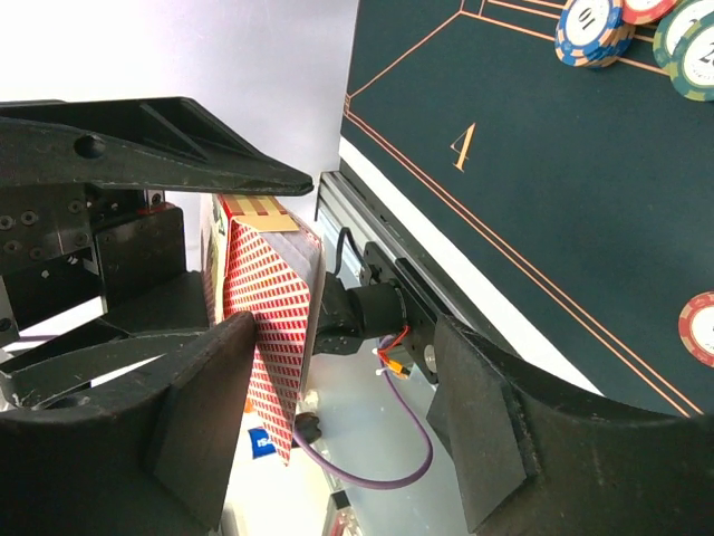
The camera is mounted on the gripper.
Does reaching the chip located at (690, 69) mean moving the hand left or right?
Right.
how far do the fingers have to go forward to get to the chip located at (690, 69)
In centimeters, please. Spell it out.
Thirteen centimetres.
